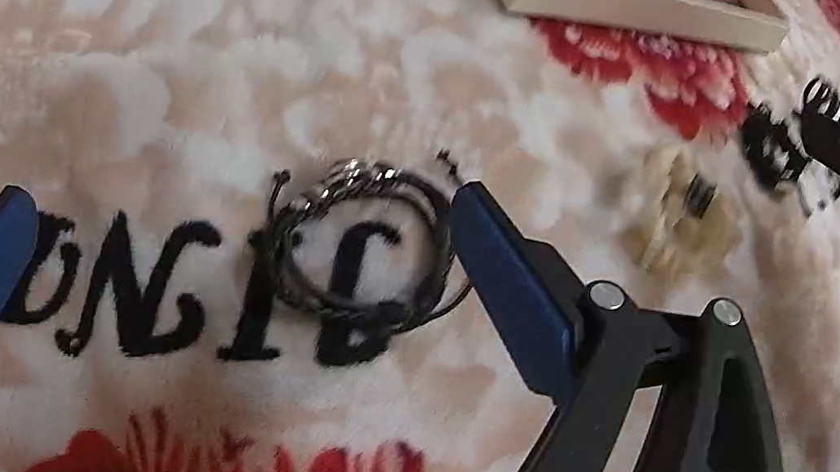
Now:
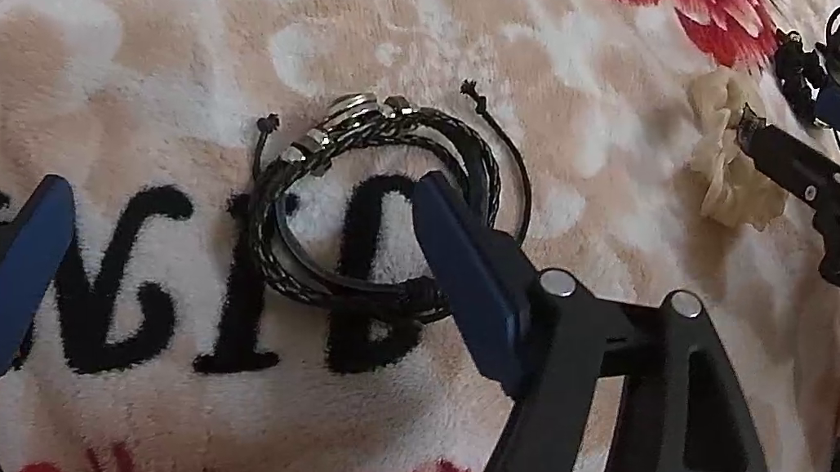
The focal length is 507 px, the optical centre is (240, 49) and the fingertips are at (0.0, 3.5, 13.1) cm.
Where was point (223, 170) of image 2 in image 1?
[245, 211]
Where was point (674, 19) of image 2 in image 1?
[642, 95]
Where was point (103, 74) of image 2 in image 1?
[152, 131]
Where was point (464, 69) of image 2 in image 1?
[442, 140]
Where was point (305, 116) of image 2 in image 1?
[311, 173]
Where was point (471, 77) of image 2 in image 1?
[446, 146]
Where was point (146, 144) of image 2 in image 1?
[186, 188]
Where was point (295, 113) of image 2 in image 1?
[303, 170]
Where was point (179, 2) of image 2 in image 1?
[214, 74]
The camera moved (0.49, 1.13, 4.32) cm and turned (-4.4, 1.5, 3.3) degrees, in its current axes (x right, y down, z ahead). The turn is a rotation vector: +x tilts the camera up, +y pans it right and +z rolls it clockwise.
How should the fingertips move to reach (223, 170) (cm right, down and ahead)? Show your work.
Match in image 1: (245, 211)
Lens distortion: small
Corrected for the turn = (245, 211) rotated by (4.4, -1.5, -3.3) degrees = (240, 169)
Shift in x = 240 - 223 = 17 px
Pixels from centre = 240 - 240 = 0 px
Depth = (focal length × move right - pixels from centre × move ahead) / shift = (507 × 0.49 - 0 × 4.32) / 17 = (248.43 - 0) / 17 = 248.43 / 17 = 14.6 cm
Right of the camera = (x - centre x) × depth / focal length = (223 - 240) × 14.6 / 507 = -0.5 cm
Down from the camera = (y - centre y) × depth / focal length = (170 - 49) × 14.6 / 507 = 3.5 cm
From the fingertips = (right, down, depth) - fingertips = (-0.5, 3.5, 14.6) - (0.0, 3.5, 13.1) = (-0.5, 0.0, 1.5) cm
Is that point where the fingertips would close? maybe
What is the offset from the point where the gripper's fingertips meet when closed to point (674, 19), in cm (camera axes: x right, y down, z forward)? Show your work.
Match in image 1: (642, 95)
Lens distortion: too large to triangulate
Depth by eye ≈ 18.6 cm
Right of the camera ≈ 22.1 cm
Down from the camera ≈ -1.5 cm
From the fingertips = (right, down, depth) - fingertips = (22.1, -1.5, 18.6) - (0.0, 3.5, 13.1) = (22.1, -5.0, 5.5) cm
Is that point where the fingertips would close? no
